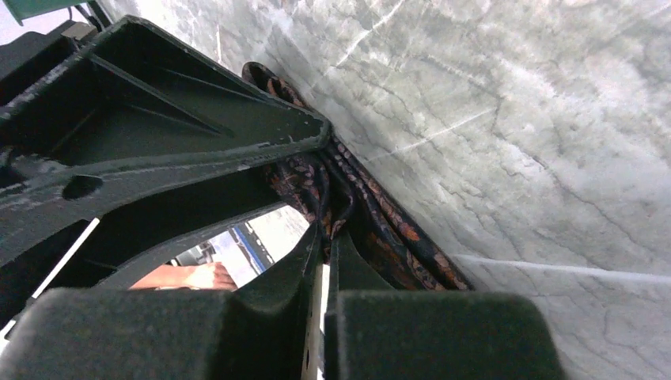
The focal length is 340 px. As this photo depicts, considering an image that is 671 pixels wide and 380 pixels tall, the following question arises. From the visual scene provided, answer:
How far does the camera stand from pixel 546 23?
0.06 m

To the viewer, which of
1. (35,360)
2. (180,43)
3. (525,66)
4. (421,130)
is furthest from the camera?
(180,43)

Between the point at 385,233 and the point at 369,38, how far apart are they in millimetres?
67

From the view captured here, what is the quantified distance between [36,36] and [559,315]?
184mm

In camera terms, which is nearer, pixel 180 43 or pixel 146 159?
pixel 146 159

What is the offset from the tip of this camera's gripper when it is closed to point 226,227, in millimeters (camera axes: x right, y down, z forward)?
(-44, -2, 0)

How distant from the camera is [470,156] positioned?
0.292 feet

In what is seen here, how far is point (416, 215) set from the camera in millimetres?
120

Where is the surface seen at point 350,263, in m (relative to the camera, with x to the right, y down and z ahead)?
(0.003, 0.021, 0.098)

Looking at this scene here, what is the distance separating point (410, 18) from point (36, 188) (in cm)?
10.2

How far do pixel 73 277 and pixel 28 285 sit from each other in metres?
0.01

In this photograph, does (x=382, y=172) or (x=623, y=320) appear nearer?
(x=623, y=320)

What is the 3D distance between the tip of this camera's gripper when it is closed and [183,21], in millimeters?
172

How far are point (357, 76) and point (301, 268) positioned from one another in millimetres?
62

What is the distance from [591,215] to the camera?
7.1 cm

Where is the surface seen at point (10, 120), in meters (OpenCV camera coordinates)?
(-0.088, -0.018, 0.090)

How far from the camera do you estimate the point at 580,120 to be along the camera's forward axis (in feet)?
0.21

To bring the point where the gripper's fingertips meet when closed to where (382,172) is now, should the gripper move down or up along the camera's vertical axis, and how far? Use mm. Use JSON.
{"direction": "up", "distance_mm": 24}

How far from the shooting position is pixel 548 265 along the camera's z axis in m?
0.09

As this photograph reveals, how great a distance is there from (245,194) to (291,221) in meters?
0.09

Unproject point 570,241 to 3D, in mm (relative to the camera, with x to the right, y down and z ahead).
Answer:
(52, 12, 78)

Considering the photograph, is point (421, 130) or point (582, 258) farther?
point (421, 130)

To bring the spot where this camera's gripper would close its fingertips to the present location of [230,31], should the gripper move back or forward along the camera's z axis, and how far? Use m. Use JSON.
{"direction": "forward", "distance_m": 0.019}

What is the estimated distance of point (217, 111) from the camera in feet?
0.41

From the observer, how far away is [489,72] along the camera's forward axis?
7.4cm

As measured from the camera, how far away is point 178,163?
0.11 meters

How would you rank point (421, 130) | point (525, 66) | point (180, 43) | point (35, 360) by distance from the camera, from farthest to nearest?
1. point (180, 43)
2. point (421, 130)
3. point (525, 66)
4. point (35, 360)
